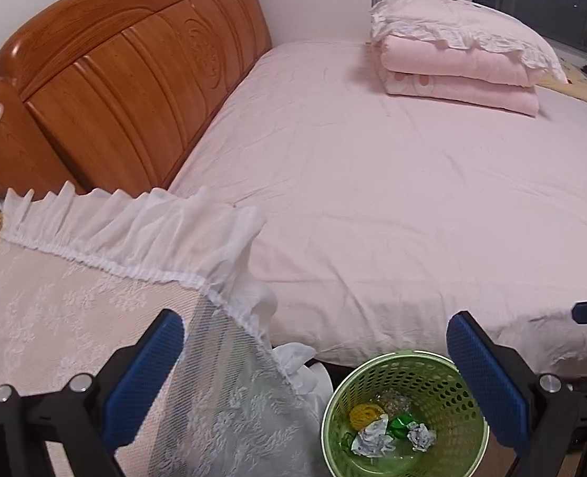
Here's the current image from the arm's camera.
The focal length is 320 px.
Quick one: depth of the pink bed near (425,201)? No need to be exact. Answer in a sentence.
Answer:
The pink bed near (425,201) has a depth from the camera of 71 centimeters.
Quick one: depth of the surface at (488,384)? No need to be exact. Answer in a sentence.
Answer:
The surface at (488,384) has a depth from the camera of 7 centimeters.
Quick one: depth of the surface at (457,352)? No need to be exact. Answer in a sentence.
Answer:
The surface at (457,352) has a depth from the camera of 10 centimeters.
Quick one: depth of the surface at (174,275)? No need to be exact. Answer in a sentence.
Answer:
The surface at (174,275) has a depth from the camera of 26 centimeters.
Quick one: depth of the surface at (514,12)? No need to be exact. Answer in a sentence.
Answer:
The surface at (514,12) has a depth from the camera of 142 centimeters.
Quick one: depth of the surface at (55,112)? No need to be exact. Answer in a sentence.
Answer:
The surface at (55,112) has a depth from the camera of 47 centimeters.
